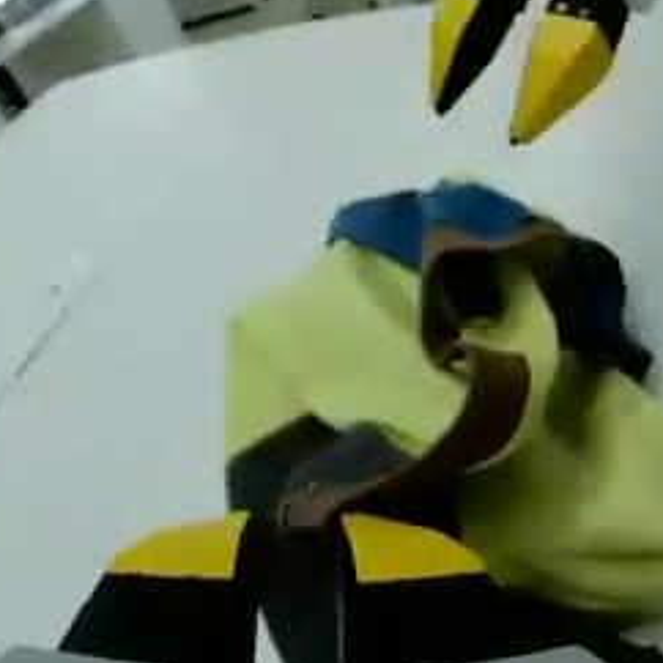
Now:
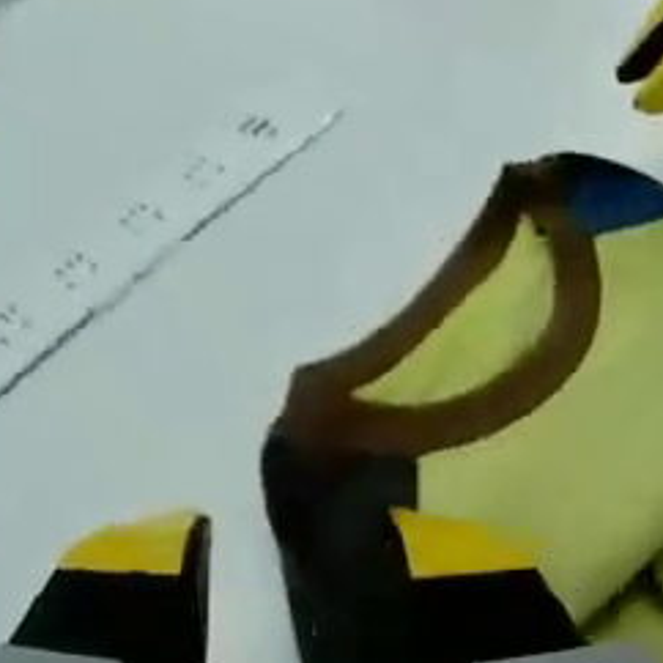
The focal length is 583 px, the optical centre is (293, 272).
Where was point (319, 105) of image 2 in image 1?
[94, 260]
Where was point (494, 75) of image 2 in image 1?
[205, 197]
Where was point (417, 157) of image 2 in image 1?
[147, 276]
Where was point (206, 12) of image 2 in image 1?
[31, 207]
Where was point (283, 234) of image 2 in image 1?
[70, 351]
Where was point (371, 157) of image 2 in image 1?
[121, 286]
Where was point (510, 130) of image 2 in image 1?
[208, 235]
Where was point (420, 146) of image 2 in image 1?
[150, 268]
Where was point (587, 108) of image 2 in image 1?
[265, 197]
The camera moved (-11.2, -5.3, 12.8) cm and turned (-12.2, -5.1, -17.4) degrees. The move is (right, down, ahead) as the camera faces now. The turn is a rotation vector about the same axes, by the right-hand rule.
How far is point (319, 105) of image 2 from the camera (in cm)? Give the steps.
In image 1: (94, 260)
Lens distortion: too large to triangulate
Estimated depth ≈ 32.3 cm
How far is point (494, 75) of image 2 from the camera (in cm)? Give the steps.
In image 1: (205, 197)
Lens distortion: too large to triangulate
Estimated depth ≈ 31.1 cm
